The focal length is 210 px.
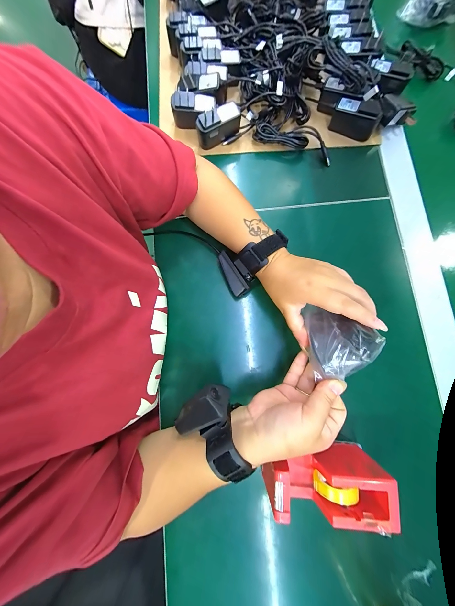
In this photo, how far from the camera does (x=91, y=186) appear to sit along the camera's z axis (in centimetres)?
18.6

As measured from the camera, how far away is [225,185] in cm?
28.8

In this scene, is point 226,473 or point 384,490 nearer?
point 226,473

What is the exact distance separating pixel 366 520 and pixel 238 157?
0.516 m

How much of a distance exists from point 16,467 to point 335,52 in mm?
586

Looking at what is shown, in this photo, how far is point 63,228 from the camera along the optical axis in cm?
16.5

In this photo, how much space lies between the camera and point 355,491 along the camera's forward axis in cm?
21.6

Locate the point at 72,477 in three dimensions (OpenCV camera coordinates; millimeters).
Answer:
(-122, 139, 167)

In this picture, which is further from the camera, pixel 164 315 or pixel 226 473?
pixel 164 315

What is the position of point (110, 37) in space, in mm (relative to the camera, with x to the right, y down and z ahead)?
(-305, -696, 550)

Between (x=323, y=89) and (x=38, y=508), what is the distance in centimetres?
59.8

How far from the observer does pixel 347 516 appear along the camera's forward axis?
0.216 meters

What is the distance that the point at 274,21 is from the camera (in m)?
0.360

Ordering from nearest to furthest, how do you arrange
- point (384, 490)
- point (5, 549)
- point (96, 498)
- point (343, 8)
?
point (5, 549), point (96, 498), point (384, 490), point (343, 8)

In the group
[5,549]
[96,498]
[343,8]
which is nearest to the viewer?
[5,549]

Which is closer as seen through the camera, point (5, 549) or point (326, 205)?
point (5, 549)

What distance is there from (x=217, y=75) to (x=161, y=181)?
0.820 feet

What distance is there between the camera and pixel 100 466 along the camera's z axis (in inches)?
7.48

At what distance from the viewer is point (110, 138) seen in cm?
18.8

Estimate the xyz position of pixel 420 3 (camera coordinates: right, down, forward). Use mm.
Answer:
(366, -571, 400)

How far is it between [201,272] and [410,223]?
35.3 cm

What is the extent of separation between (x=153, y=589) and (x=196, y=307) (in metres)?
0.567

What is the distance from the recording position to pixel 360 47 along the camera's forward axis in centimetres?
35.1
